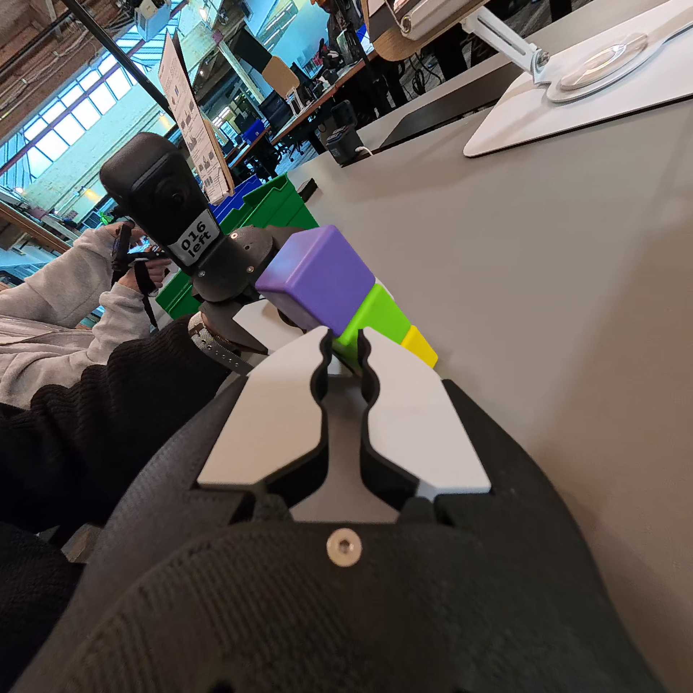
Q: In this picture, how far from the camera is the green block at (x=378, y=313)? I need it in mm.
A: 161 mm.
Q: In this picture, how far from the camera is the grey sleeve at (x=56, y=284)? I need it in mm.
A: 771 mm.
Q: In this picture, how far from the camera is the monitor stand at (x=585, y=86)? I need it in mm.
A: 275 mm.
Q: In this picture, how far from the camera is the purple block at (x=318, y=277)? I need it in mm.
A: 138 mm.
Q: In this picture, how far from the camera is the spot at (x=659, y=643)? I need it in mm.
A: 97 mm.
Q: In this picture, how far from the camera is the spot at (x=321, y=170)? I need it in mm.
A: 767 mm.
